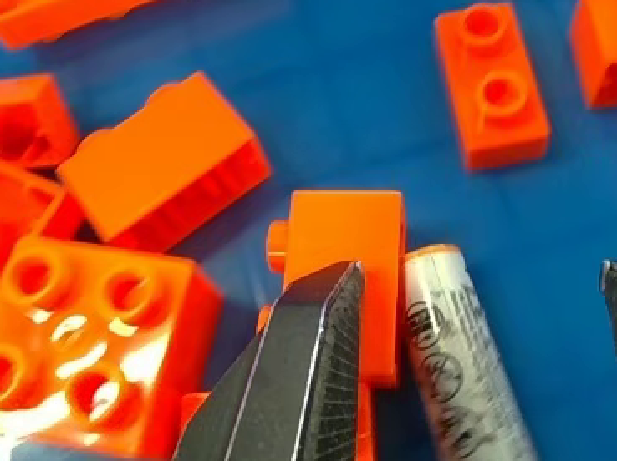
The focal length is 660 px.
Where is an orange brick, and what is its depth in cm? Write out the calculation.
Position in the image: (96, 336)
Endpoints: (67, 445), (106, 247)
Size in the image = sqrt((106 - 67)^2 + (445 - 247)^2) = 202 px
Real size ≈ 3.3 cm
Distance from the camera = focal length * real size / size in the image = 660 * 3.3 / 202 = 10.8 cm
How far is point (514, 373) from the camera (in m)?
0.123
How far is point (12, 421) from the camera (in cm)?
10.5
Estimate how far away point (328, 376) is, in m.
0.075
